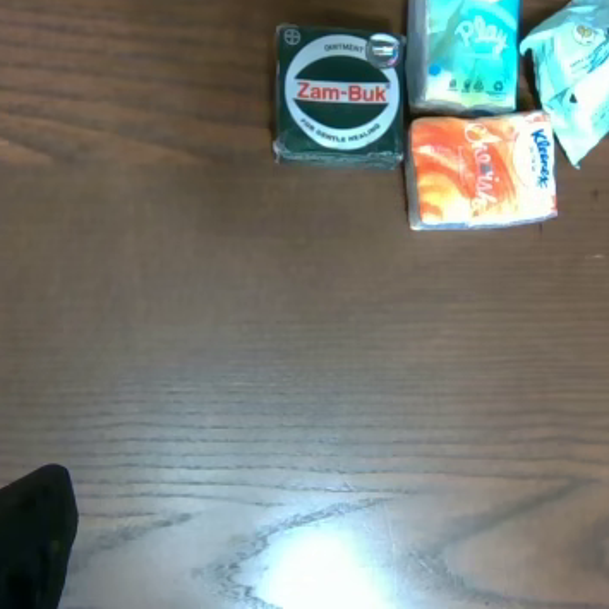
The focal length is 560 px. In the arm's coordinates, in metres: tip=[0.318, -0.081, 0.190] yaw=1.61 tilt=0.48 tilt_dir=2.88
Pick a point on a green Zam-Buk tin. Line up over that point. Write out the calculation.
Green Zam-Buk tin: pixel (340, 76)
Spot straight below the gripper: (281, 364)
Error right in the picture ≈ 0.025 m
Error up in the picture ≈ 0.143 m
Picture right, in the arm's axes = (cos(yaw), sin(yaw)) = (cos(1.61), sin(1.61)) = (-0.039, 0.999)
Picture up, in the arm's axes = (-sin(yaw), cos(yaw)) = (-0.999, -0.039)
Move = error right × picture right + error up × picture up = 0.025 × (-0.039, 0.999) + 0.143 × (-0.999, -0.039) = (-0.144, 0.019) m
Target = tip + move = (0.318, -0.081) + (-0.144, 0.019) = (0.174, -0.062) m
Length of the move = √((-0.144)² + 0.019²) = 0.145 m
Lined up to begin with (within 0.02 m)? 0.145 ≥ 0.02, so no
